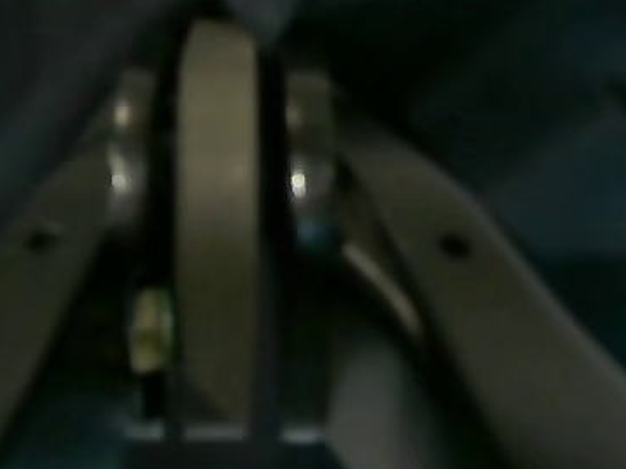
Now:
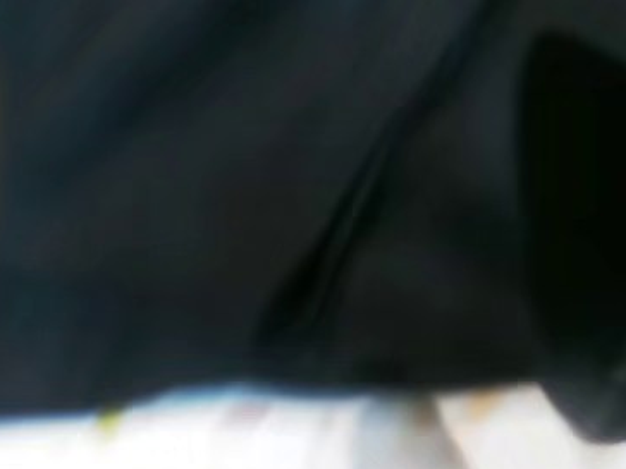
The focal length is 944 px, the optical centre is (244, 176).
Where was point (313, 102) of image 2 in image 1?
hidden
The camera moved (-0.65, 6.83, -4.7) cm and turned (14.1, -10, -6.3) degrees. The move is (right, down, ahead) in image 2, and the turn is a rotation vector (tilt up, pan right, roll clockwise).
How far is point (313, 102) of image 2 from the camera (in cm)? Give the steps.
Match in image 1: hidden, so can't triangulate
Depth by eye ≈ 25.2 cm
